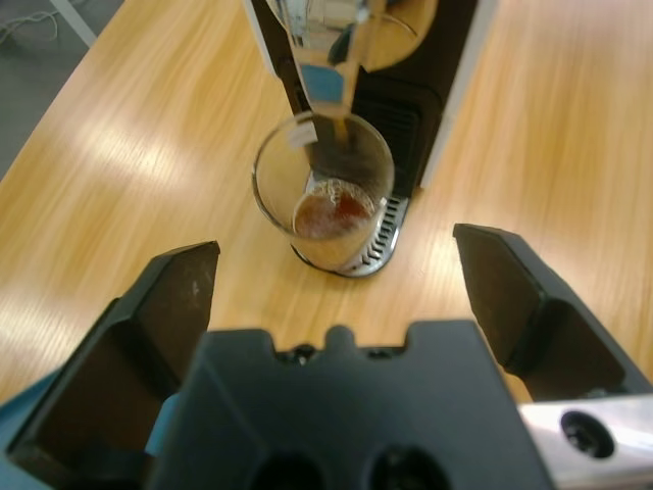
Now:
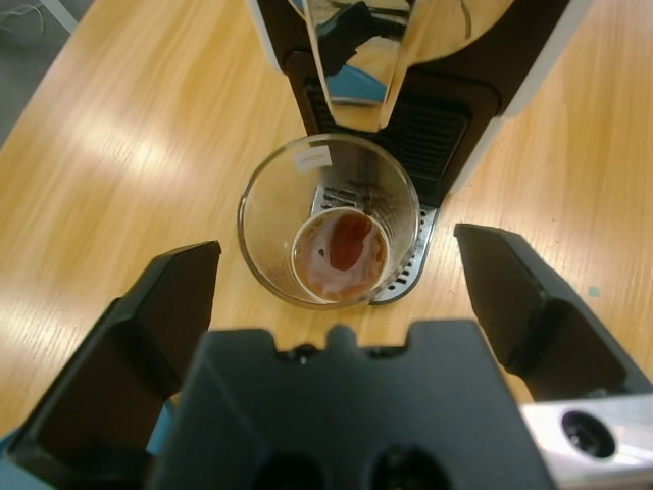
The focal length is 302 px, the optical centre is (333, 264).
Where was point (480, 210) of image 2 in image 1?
[447, 204]
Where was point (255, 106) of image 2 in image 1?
[255, 112]
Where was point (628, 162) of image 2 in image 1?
[580, 164]
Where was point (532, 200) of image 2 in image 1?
[493, 196]
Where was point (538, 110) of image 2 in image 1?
[501, 119]
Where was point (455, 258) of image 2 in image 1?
[424, 245]
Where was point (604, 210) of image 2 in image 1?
[556, 205]
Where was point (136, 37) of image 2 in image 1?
[151, 49]
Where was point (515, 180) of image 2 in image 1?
[479, 178]
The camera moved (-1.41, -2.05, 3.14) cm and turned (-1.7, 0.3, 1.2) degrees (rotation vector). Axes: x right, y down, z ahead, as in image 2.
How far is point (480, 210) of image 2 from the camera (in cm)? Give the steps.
In image 1: (447, 204)
Lens distortion: small
With the camera's turn undone = (447, 204) rotated by (1.7, -0.3, -1.2) degrees = (445, 192)
Shift in x = 445 - 480 = -35 px
Pixels from centre = 445 - 333 = 112 px
Depth = (focal length * move right - pixels from centre * move ahead) / shift = (302 * (-1.41) - 112 * 3.14) / (-35) = (-425.82 - 351.68) / (-35) = -777.5 / (-35) = 22.2 cm
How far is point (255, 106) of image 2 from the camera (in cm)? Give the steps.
In image 1: (255, 112)
Lens distortion: small
With the camera's turn undone = (255, 112) rotated by (1.7, -0.3, -1.2) degrees = (249, 102)
Shift in x = 249 - 255 = -6 px, too small to triangulate
Depth by eye ~ 26.2 cm
